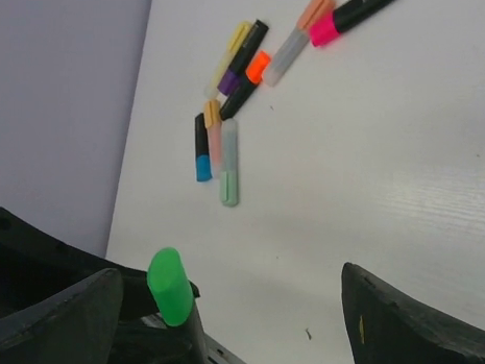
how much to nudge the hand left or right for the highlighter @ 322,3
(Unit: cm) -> right: 8.9cm
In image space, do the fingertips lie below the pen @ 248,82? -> yes
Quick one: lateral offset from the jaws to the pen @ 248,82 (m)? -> right: 0.012m
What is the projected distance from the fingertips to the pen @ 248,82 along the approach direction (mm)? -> approx. 385mm
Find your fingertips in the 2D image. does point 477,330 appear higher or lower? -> lower
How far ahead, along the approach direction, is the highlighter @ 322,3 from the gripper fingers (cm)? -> approx. 36.9cm
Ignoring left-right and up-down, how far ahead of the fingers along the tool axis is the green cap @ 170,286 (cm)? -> approx. 2.0cm
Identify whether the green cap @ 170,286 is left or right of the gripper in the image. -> left
